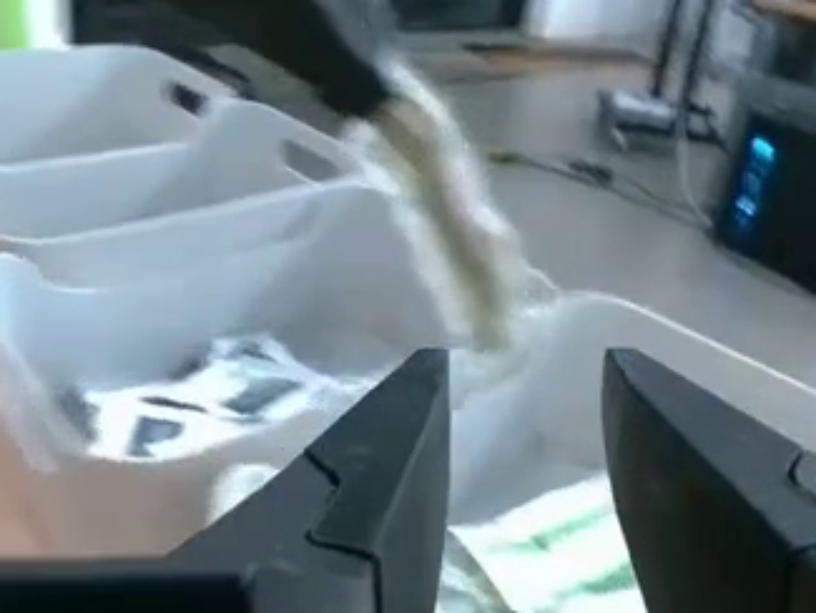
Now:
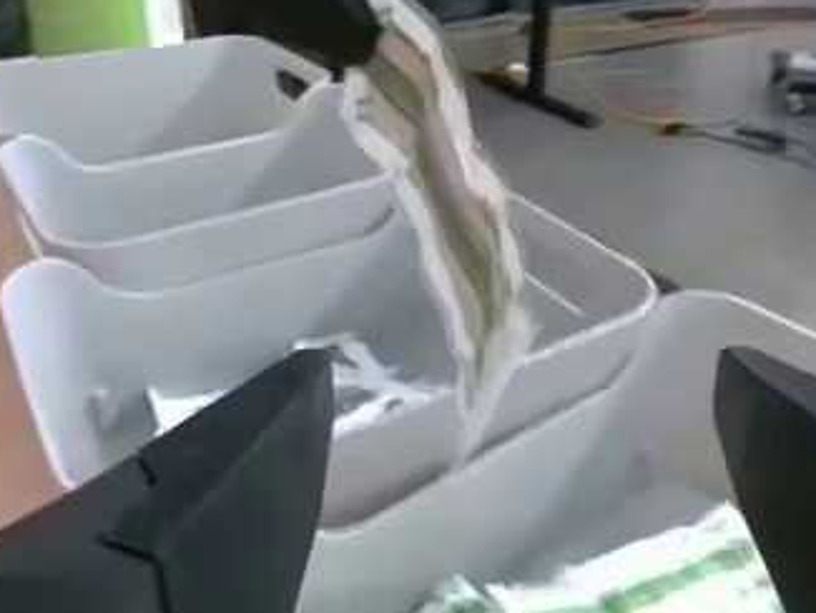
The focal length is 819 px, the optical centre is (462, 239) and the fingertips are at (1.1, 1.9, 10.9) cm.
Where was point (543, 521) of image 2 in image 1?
[473, 481]
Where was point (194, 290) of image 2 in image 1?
[126, 287]
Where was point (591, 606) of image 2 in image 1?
[525, 541]
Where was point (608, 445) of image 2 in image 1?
[518, 426]
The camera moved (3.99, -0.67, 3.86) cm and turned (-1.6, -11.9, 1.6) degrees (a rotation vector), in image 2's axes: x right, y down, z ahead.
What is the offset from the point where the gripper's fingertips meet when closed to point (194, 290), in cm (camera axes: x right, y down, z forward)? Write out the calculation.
In image 1: (126, 287)
Lens distortion: small
With the camera's turn undone = (126, 287) rotated by (1.6, 11.9, -1.6) degrees = (313, 268)
Disparity in x = 313 - 194 = 119 px
Pixels from centre = 313 - 462 = -149 px
Depth = (focal length * move right - pixels from centre * move ahead) / disparity = (819 * 3.99 - (-149) * 3.86) / 119 = (3267.81 - (-575.14)) / 119 = 3842.95 / 119 = 32.3 cm
Right of the camera = (x - centre x) * depth / focal length = (194 - 462) * 32.3 / 819 = -10.6 cm
Down from the camera = (y - centre y) * depth / focal length = (290 - 239) * 32.3 / 819 = 2.0 cm
Offset = (right, down, depth) - fingertips = (-10.6, 2.0, 32.3) - (1.1, 1.9, 10.9) = (-11.7, 0.1, 21.4) cm
Between the fingers? no
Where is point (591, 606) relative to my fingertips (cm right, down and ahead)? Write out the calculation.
In image 1: (525, 541)
Lens distortion: small
With the camera's turn undone = (525, 541) rotated by (1.6, 11.9, -1.6) degrees = (708, 522)
Disparity in x = 708 - 591 = 117 px
Pixels from centre = 708 - 462 = 246 px
Depth = (focal length * move right - pixels from centre * move ahead) / disparity = (819 * 3.99 - 246 * 3.86) / 117 = (3267.81 - 949.56) / 117 = 2318.25 / 117 = 19.8 cm
Right of the camera = (x - centre x) * depth / focal length = (591 - 462) * 19.8 / 819 = 3.1 cm
Down from the camera = (y - centre y) * depth / focal length = (606 - 239) * 19.8 / 819 = 8.9 cm
Offset = (right, down, depth) - fingertips = (3.1, 8.9, 19.8) - (1.1, 1.9, 10.9) = (2.0, 7.0, 8.9) cm
Between the fingers? no
